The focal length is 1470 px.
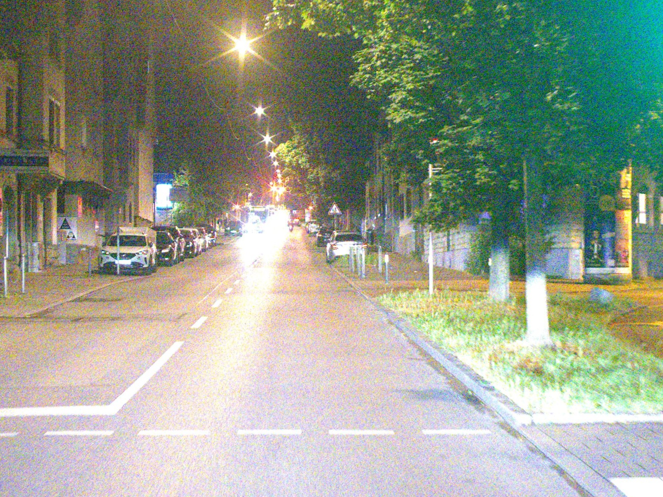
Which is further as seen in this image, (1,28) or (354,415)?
(1,28)

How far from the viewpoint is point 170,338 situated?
67.7ft

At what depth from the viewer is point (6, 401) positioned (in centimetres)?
1319

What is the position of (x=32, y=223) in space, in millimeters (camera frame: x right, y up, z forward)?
(-9924, 832, 48827)

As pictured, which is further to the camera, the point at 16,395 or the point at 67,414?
the point at 16,395

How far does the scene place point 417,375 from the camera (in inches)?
606

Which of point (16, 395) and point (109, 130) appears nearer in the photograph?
point (16, 395)

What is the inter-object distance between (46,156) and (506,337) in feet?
96.3

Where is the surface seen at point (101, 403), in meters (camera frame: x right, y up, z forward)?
(-2.00, -1.34, 12.79)

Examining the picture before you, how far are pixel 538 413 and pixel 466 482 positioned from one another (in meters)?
2.46

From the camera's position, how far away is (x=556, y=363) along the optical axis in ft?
50.2

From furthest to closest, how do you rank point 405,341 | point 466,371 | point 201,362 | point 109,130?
point 109,130
point 405,341
point 201,362
point 466,371

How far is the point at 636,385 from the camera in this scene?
13020 mm

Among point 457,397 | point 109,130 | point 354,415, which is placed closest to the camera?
point 354,415

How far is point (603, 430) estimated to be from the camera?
35.4 feet

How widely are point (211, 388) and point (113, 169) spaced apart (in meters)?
56.7

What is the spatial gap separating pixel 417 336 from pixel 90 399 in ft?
28.3

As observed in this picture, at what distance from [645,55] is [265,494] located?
962 cm

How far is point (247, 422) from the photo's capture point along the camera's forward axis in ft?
37.9

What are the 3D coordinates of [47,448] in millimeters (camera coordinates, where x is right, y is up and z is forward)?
(-1961, -1374, 10180)

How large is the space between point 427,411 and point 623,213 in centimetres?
3244

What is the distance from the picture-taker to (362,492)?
338 inches

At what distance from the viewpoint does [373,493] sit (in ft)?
27.7
